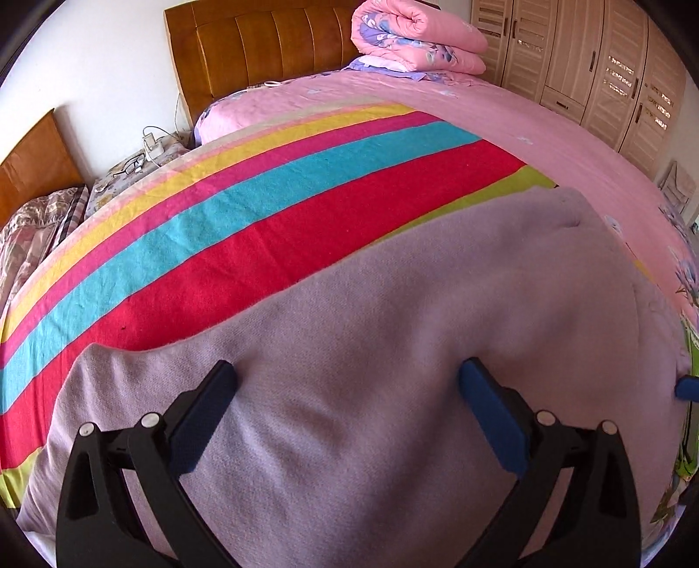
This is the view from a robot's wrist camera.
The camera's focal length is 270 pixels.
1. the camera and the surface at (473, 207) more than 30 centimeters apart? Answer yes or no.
no
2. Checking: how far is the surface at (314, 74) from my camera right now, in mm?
1041 millimeters
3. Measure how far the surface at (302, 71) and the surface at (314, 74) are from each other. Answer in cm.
7.5 centimeters
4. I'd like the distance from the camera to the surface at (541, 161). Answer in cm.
46.0 centimeters
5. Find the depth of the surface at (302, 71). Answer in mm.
997 millimeters
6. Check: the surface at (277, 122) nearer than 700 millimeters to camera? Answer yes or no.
yes
